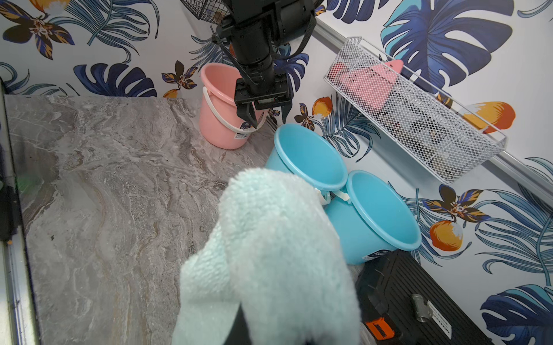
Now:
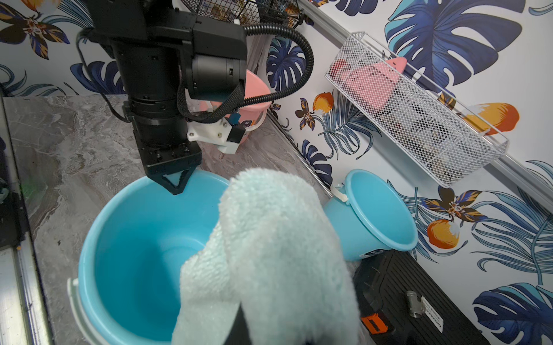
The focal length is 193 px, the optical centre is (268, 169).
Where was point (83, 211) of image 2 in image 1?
[79, 207]
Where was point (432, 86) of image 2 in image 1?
[429, 87]
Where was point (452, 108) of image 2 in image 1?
[449, 107]
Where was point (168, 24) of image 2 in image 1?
moved
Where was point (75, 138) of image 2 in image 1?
[75, 136]
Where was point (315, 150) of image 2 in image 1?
hidden
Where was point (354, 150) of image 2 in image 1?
[354, 153]
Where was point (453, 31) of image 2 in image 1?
[446, 35]
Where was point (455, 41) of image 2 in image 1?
[449, 44]
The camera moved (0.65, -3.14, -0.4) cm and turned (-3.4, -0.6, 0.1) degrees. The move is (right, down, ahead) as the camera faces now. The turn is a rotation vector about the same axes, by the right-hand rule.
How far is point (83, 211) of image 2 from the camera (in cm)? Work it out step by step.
Match in image 1: (79, 207)
Lens distortion: small
Corrected for the turn = (79, 207) rotated by (3.4, 0.6, -0.1) degrees = (85, 195)
Shift in y = 195 − 211 = -16 px
Pixels from centre = 195 − 169 = 26 px
Depth = (focal length × move down − pixels from centre × move ahead) / shift = (193 × (-3.14) − 26 × (-0.4)) / (-16) = (-606.02 − (-10.4)) / (-16) = -595.62 / (-16) = 37.2 cm
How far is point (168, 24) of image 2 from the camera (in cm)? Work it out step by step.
Match in image 1: it moved, so can't triangulate
Depth by eye ≈ 16.0 cm
